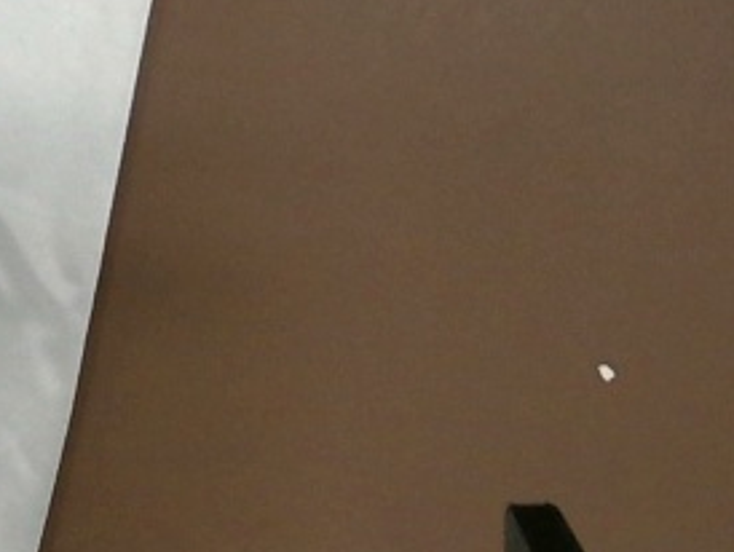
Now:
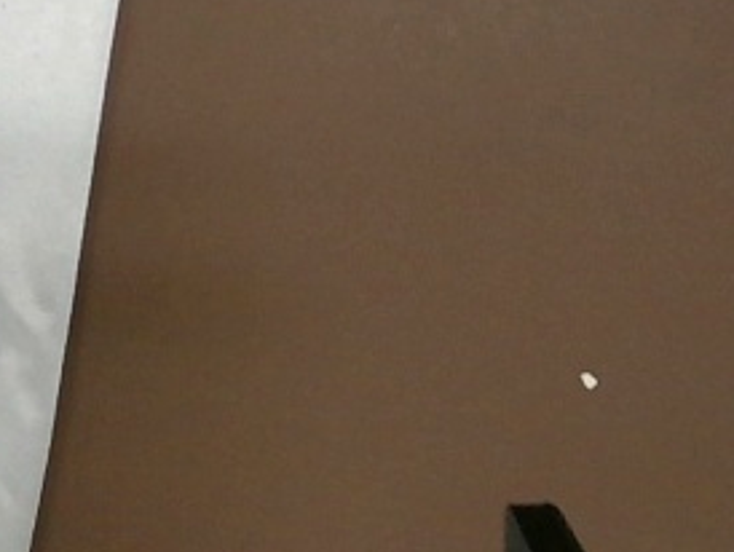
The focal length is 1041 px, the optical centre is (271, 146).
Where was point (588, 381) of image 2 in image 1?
[605, 373]
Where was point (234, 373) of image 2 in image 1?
[255, 353]
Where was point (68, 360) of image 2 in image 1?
[91, 333]
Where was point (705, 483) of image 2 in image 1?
[716, 479]
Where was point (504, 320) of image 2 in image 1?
[526, 310]
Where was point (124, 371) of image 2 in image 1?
[146, 346]
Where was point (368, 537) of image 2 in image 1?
[381, 519]
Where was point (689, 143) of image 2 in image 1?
[716, 142]
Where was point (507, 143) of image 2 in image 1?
[536, 134]
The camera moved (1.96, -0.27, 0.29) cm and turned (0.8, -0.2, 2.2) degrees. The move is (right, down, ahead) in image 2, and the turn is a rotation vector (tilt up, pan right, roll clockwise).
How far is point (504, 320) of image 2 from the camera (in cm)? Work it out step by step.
Same point in image 1: (526, 310)
Lens distortion: small
With the camera's turn undone = (526, 310) rotated by (-0.8, 0.2, -2.2) degrees = (537, 315)
Parallax in x = 537 - 504 = 33 px
Pixels from centre = 537 - 271 = 266 px
Depth = (focal length · move right - pixels from centre · move ahead) / parallax = (1041 · 1.96 - 266 · 0.29) / 33 = (2040.36 - 77.14) / 33 = 1963.22 / 33 = 59.5 cm
